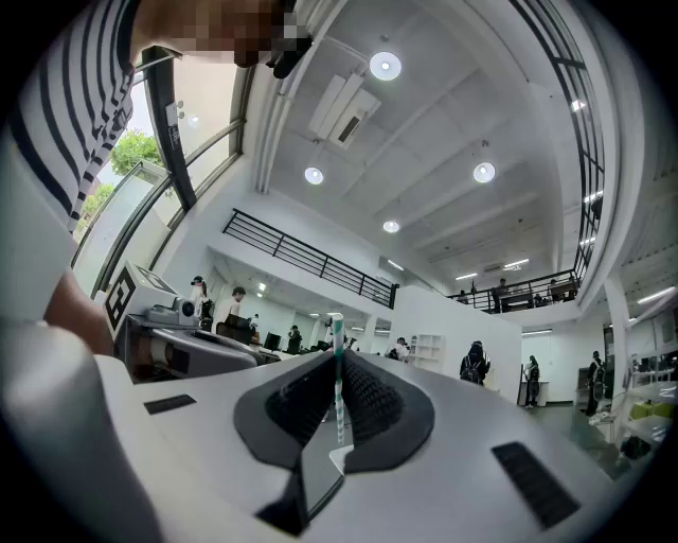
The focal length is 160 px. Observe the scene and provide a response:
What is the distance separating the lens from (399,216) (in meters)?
5.828

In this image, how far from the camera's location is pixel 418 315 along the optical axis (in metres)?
4.498

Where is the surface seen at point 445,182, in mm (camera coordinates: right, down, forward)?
(3254, -2747, 4003)

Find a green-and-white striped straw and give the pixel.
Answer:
[337, 372]

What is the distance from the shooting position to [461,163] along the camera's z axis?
10.785 ft

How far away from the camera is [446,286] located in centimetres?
796.5

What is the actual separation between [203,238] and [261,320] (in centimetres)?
559.1

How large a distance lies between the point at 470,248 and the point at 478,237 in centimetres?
78.4

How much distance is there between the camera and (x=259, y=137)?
2670 mm

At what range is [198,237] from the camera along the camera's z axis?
2.619 metres

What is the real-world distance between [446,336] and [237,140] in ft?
22.678

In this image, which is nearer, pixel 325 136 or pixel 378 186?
pixel 325 136

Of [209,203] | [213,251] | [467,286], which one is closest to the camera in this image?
[209,203]

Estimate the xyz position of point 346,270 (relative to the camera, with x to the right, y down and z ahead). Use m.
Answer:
(0.237, -0.036, 5.260)

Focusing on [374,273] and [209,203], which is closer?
[209,203]

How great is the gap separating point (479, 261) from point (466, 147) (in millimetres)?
5563

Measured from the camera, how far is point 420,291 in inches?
190.99

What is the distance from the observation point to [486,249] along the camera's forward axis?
5484 millimetres
